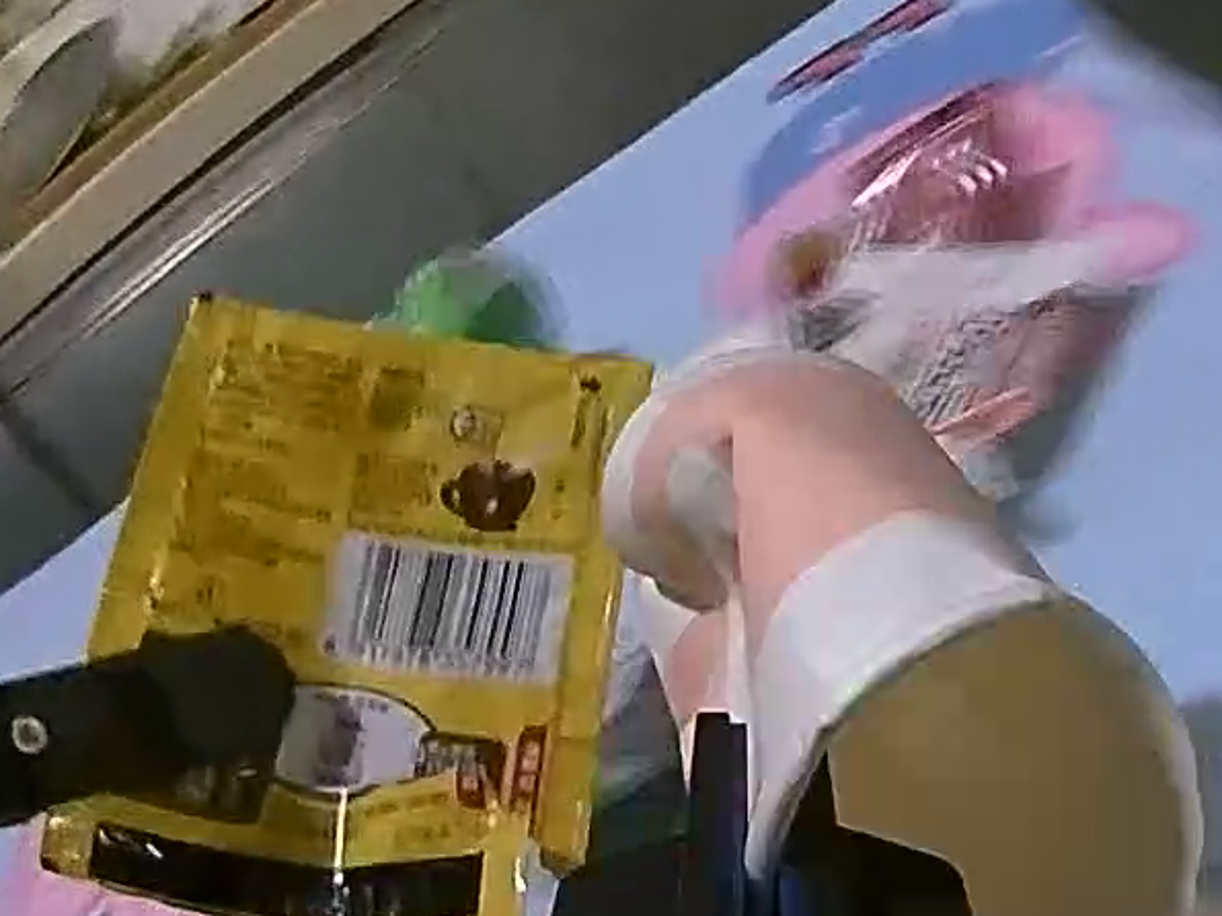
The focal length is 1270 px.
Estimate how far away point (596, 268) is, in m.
0.464
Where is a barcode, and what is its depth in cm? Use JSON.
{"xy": [397, 611], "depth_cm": 17.7}
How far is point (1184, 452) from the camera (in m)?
0.239
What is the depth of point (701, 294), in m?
0.396
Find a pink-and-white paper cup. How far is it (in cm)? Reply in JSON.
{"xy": [830, 592], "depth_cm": 11.8}
